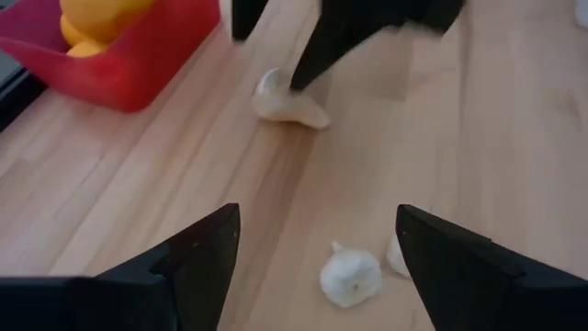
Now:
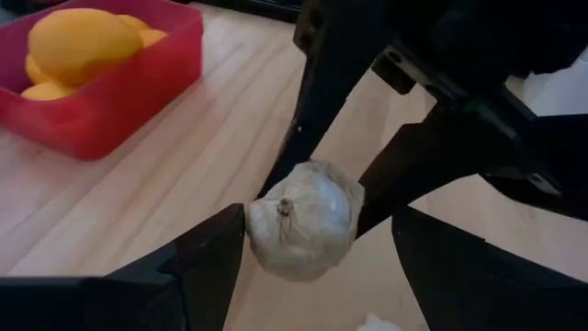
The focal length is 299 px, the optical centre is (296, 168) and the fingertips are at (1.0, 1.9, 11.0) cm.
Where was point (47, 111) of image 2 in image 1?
[90, 67]
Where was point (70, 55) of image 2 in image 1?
[98, 9]
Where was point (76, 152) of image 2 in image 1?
[121, 105]
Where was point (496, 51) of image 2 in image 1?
out of view
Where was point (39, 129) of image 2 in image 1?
[87, 87]
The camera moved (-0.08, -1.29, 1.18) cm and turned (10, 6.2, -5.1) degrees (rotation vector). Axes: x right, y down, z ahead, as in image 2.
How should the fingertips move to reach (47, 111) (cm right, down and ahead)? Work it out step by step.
Same point in image 1: (90, 67)
Lens distortion: small, but the parallax is too slight for a reliable depth
Estimated depth ≈ 20.5 cm
Right of the camera ≈ -17.3 cm
Down from the camera ≈ -3.9 cm
Offset = (right, down, depth) − fingertips = (-17.3, -3.9, 20.5) − (1.0, 1.9, 11.0) = (-18.3, -5.8, 9.5) cm
If I closed now, would that point be between the fingertips? no
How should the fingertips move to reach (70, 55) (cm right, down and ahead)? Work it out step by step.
Same point in image 1: (98, 9)
Lens distortion: small
Corrected for the turn = (98, 9) rotated by (-10, -6.2, 5.1) degrees = (80, 44)
Parallax in y = 44 − 55 = -11 px
Pixels from centre = 44 − 168 = -124 px
Depth = (focal length × move down − pixels from centre × move ahead) ÷ parallax = (299 × (-1.29) − (-124) × 1.18) ÷ (-11) = (-385.71 − (-146.32)) ÷ (-11) = -239.39 ÷ (-11) = 21.8 cm
Right of the camera ≈ -16.7 cm
Down from the camera ≈ -8.3 cm
Offset = (right, down, depth) − fingertips = (-16.7, -8.3, 21.8) − (1.0, 1.9, 11.0) = (-17.7, -10.2, 10.8) cm
If I closed now, would that point be between the fingertips? no
